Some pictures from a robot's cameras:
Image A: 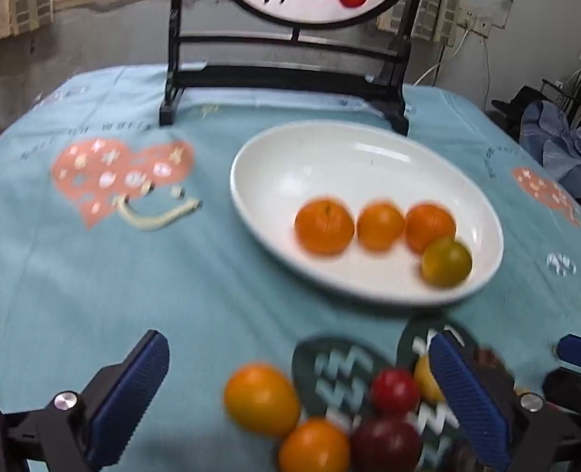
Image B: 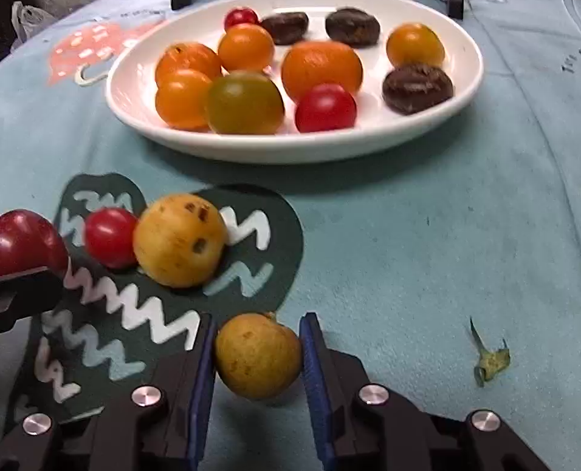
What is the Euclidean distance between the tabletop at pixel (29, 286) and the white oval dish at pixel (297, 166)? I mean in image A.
278 mm
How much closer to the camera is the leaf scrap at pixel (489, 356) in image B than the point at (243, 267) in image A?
123 mm
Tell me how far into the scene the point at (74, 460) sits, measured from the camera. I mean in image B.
59 mm
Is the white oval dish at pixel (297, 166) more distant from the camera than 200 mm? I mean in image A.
Yes
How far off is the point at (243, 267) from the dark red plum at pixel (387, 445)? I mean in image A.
156 mm
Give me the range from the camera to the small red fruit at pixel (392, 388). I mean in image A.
167 mm
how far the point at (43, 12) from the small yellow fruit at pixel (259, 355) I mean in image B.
1320 mm
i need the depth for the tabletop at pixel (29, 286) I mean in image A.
188 mm
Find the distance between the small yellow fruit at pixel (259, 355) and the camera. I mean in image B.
102 mm
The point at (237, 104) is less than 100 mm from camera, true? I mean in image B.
No
